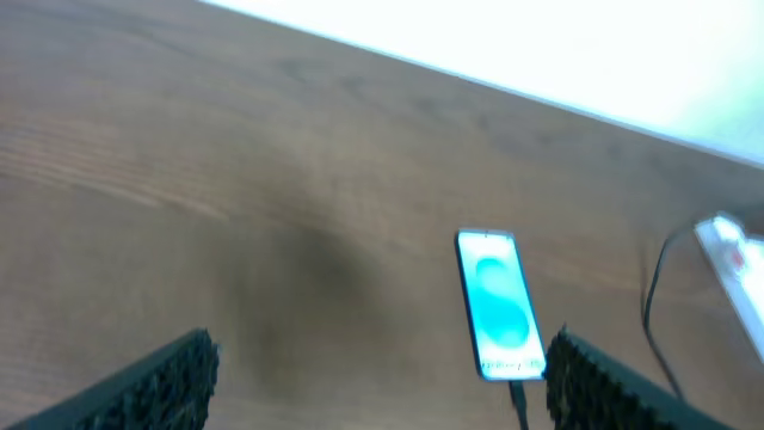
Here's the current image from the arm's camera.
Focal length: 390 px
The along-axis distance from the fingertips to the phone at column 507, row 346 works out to 8.4 inches.
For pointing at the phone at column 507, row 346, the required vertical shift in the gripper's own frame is down.
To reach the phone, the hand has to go right.
